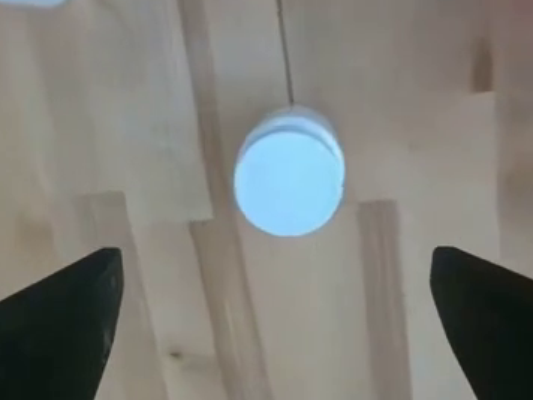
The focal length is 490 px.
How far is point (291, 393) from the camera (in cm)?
26.1
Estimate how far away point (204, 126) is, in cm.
23.0
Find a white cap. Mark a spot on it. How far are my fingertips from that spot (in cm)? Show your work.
Where the fingertips would meet: at (290, 273), depth ≈ 10.9 cm
White cap: at (291, 168), depth ≈ 15.8 cm
Ahead = object depth − fingertip depth = 15.8 − 10.9 = 4.9 cm
Right of the fingertips ≈ 0.5 cm
Down from the fingertips ≈ -2.5 cm
Distance = √(ahead² + right² + down²) = √(4.9² + 0.5² + (-2.5)²) = 5.5 cm
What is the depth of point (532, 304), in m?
0.077
